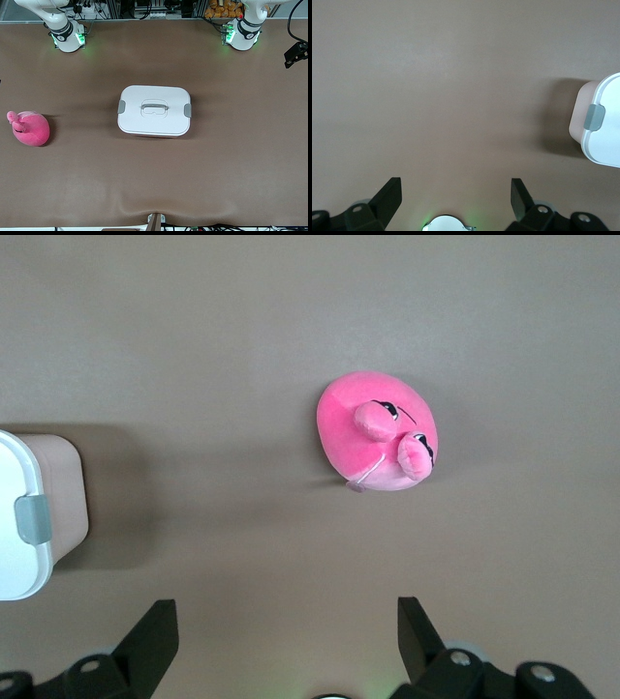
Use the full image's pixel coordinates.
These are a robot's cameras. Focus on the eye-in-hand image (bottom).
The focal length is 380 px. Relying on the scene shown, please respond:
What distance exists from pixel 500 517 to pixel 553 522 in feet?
0.289

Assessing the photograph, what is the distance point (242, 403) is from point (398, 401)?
254 millimetres

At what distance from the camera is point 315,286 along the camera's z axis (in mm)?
563

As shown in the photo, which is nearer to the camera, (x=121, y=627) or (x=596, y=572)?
(x=596, y=572)

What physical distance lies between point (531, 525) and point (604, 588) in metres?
0.176

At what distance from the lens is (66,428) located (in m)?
0.616

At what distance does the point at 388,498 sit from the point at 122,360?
1.583ft

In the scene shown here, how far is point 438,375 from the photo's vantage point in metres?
0.582

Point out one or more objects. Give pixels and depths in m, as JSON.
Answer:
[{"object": "toy", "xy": [378, 432], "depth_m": 0.412}]

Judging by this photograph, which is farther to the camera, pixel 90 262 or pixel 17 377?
pixel 17 377

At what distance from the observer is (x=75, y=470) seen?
1.941 ft

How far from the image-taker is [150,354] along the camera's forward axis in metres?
0.589

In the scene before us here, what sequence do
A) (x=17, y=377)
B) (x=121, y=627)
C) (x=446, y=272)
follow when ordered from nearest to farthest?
(x=446, y=272)
(x=17, y=377)
(x=121, y=627)

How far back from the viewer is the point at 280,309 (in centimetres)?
57.1

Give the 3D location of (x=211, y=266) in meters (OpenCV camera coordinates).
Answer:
(-0.152, -0.306, 0.562)

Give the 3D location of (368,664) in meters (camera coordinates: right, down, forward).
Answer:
(0.103, 0.359, 0.680)

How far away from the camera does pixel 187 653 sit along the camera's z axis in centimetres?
68.9

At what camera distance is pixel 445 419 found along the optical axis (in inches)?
23.40
